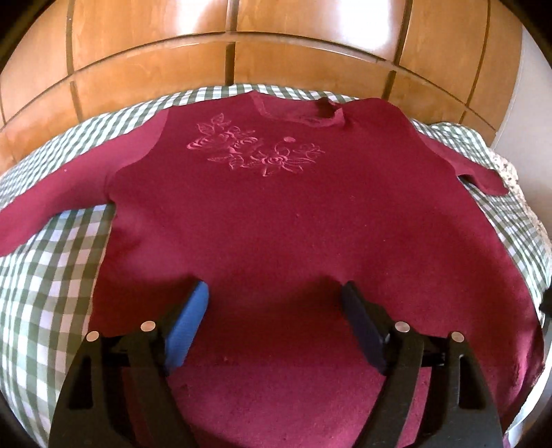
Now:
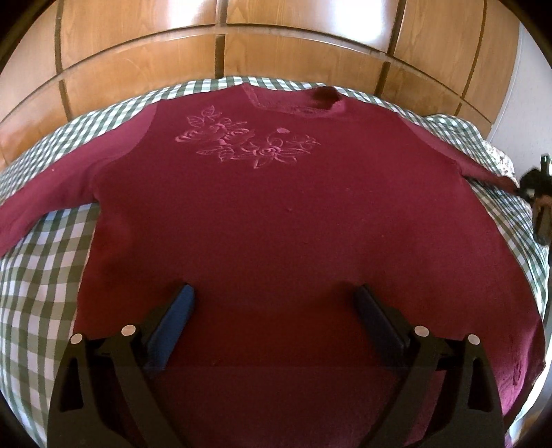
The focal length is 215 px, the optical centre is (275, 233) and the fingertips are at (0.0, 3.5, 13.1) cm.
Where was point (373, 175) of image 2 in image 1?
[376, 185]
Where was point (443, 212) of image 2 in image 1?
[442, 221]
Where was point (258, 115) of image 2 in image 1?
[266, 124]
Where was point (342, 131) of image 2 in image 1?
[347, 140]
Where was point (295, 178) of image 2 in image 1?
[302, 185]
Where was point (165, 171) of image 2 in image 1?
[181, 178]
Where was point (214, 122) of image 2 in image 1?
[223, 130]
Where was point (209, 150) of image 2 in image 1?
[220, 158]
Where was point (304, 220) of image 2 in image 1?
[312, 227]
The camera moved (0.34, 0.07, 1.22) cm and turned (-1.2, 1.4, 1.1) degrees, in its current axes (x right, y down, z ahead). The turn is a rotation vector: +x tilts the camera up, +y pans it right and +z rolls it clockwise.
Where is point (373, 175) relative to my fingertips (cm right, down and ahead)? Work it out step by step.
Match in image 1: (376, 185)
Lens distortion: too large to triangulate
Depth ≈ 17.0 cm
Right of the camera ≈ 8.6 cm
Down from the camera ≈ -5.1 cm
Offset = (right, down, depth) - fingertips = (8.6, -5.1, 17.0) - (0.0, 3.5, 13.1) = (8.6, -8.6, 3.9) cm
Between the fingers? no
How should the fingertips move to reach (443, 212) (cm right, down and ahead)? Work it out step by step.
Match in image 1: (442, 221)
Lens distortion: too large to triangulate
Depth ≈ 16.0 cm
Right of the camera ≈ 16.3 cm
Down from the camera ≈ -2.0 cm
Offset = (right, down, depth) - fingertips = (16.3, -2.0, 16.0) - (0.0, 3.5, 13.1) = (16.3, -5.5, 2.9) cm
Between the fingers? no
